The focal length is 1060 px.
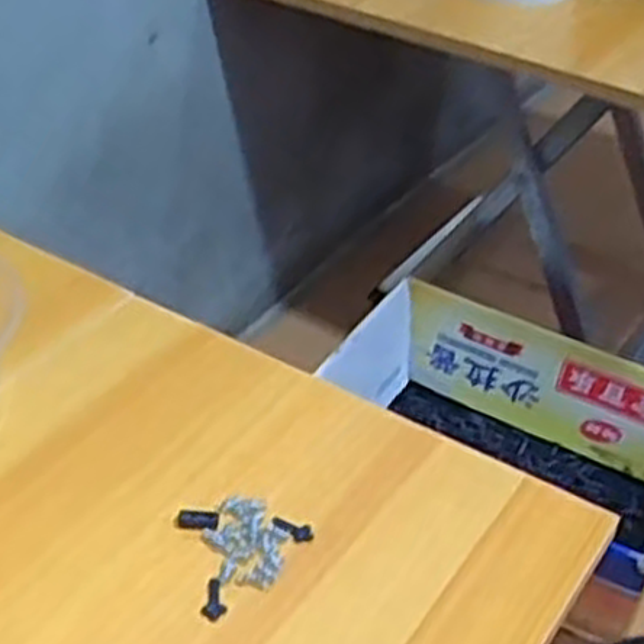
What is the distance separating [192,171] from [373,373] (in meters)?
0.32

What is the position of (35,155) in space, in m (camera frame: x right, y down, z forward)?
(-0.254, -0.146, 0.946)

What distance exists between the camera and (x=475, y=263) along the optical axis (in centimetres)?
152.0

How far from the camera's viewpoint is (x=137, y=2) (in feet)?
3.18

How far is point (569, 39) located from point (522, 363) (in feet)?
1.13

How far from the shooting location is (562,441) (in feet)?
3.83

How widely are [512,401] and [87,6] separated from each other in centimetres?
60.9

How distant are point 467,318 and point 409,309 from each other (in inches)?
2.68

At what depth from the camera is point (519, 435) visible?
119.2 cm

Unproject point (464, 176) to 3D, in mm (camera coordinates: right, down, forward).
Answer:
(209, -211, 1570)

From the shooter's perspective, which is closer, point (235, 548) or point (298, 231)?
point (235, 548)

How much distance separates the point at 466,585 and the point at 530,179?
752 millimetres

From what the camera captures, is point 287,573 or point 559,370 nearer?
point 287,573

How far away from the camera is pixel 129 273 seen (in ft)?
3.66

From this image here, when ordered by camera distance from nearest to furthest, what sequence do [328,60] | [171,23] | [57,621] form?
1. [57,621]
2. [171,23]
3. [328,60]

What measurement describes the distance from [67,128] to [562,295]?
0.58 metres

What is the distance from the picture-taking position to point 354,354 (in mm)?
1228

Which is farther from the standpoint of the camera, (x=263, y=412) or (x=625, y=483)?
(x=625, y=483)

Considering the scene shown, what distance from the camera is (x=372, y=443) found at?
1.711 feet

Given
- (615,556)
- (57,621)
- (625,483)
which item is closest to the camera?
(57,621)

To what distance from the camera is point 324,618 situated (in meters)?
0.44

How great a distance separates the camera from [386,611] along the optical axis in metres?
0.44

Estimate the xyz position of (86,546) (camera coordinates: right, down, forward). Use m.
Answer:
(-0.105, 0.100, 0.466)
